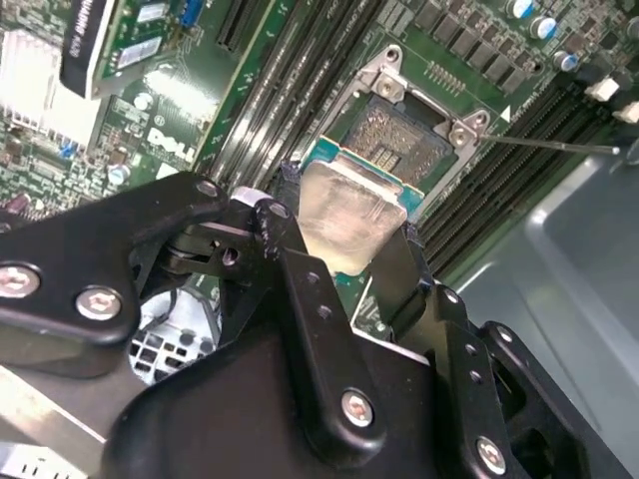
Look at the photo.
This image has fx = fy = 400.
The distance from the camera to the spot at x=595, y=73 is 16.8 cm.
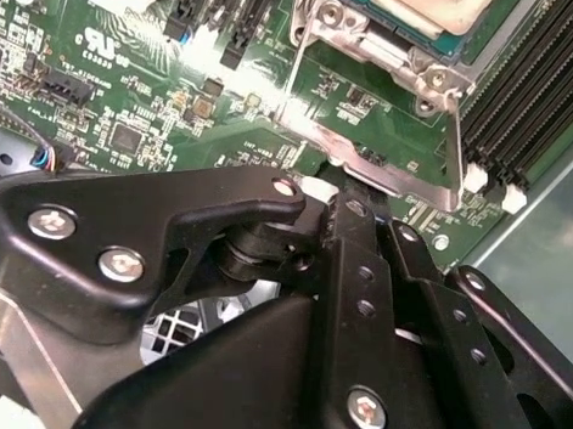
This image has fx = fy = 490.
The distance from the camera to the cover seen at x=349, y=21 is 16.7 cm.
